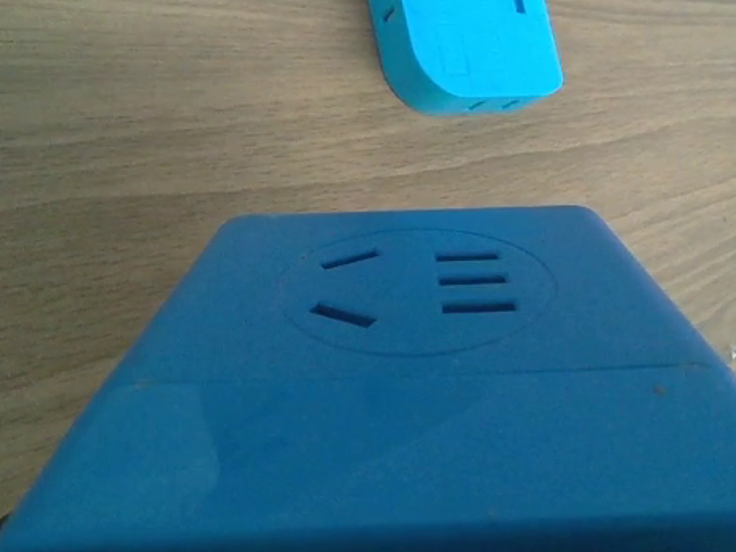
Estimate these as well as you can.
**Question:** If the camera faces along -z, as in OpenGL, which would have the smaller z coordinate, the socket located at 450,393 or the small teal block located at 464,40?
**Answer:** the small teal block

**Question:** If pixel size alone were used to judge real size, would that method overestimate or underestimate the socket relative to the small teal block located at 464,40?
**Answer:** overestimate

